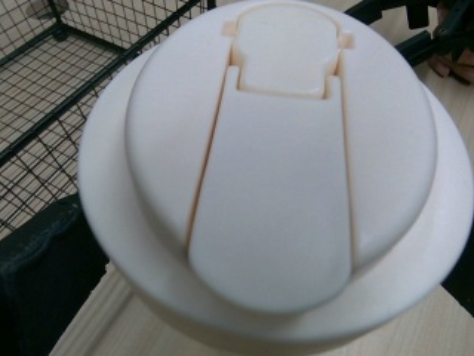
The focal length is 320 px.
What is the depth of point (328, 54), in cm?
6.7
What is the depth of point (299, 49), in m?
0.067
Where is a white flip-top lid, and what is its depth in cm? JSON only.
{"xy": [276, 181], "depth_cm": 5.5}
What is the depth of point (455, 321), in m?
0.206
